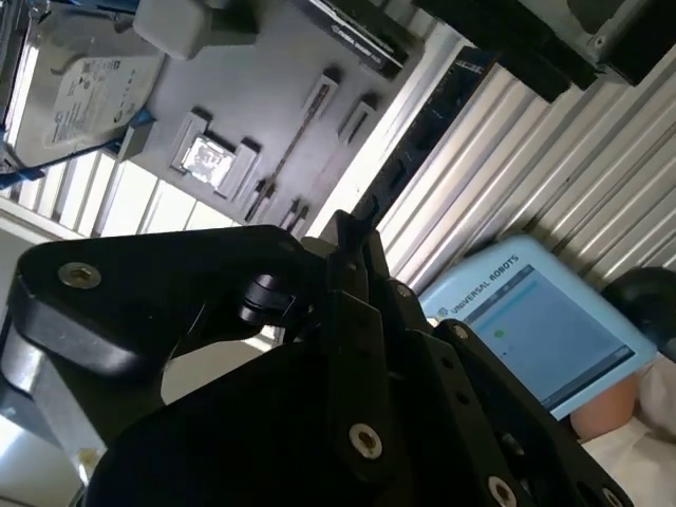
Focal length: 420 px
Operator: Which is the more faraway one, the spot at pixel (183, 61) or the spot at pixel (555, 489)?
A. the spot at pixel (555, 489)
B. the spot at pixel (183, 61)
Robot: B.
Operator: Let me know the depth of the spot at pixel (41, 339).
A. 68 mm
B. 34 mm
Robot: A.
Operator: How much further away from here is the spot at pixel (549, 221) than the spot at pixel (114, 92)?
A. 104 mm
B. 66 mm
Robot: A.
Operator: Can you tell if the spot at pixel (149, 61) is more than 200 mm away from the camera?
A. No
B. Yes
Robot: B.
